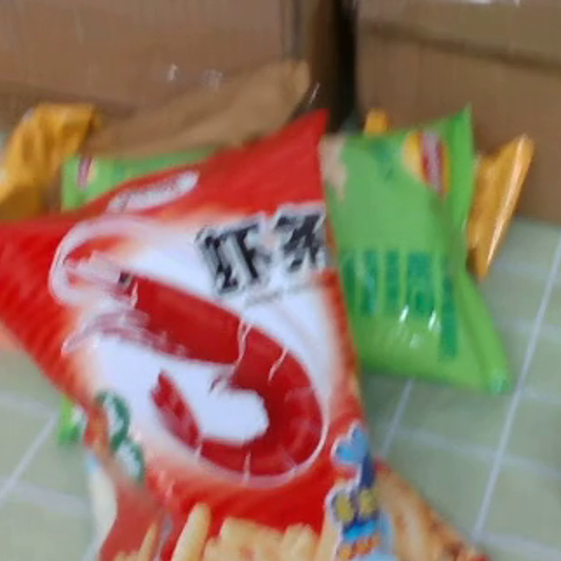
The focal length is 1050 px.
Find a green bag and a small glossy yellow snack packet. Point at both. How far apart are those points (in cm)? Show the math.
Green bag: at (398, 185), depth ≈ 47.7 cm
Small glossy yellow snack packet: at (14, 185), depth ≈ 51.0 cm
Offset across the image ≈ 18.3 cm
Depth offset = 51.0 - 47.7 = 3.3 cm
Distance = √(offset across the image² + depth offset²) = √(18.3² + 3.3²) = 18.6 cm
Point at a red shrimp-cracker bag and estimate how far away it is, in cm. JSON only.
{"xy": [176, 304], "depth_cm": 38.1}
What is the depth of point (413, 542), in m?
0.406
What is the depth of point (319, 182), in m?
0.419
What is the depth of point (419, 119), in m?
0.546
